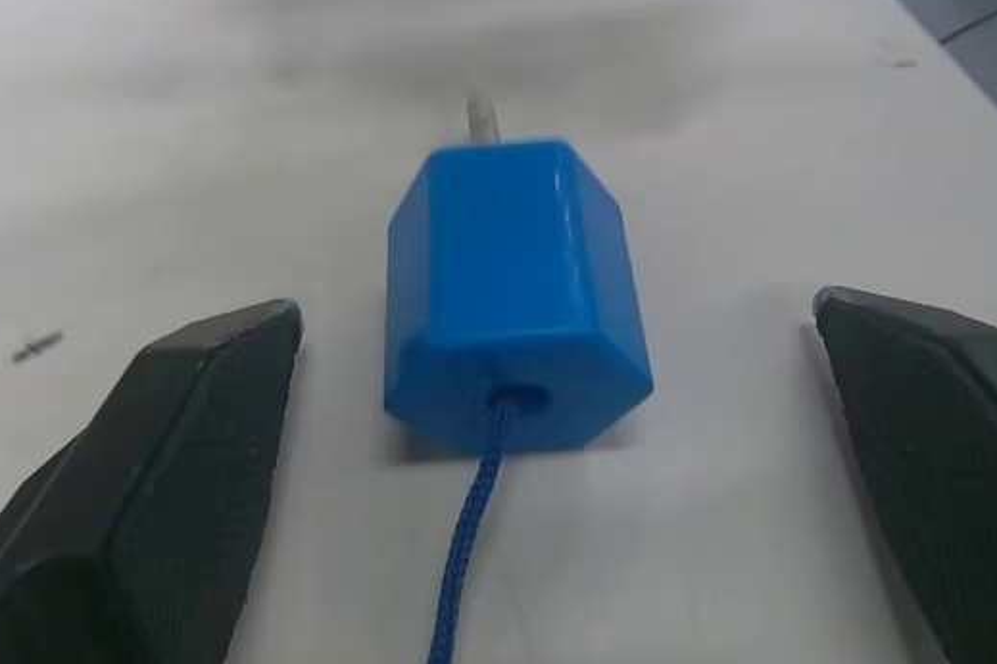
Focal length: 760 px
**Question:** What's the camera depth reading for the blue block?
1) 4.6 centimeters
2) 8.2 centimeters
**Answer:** 2) 8.2 centimeters

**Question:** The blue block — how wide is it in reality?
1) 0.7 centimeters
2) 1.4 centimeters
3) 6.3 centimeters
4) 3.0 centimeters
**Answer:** 4) 3.0 centimeters

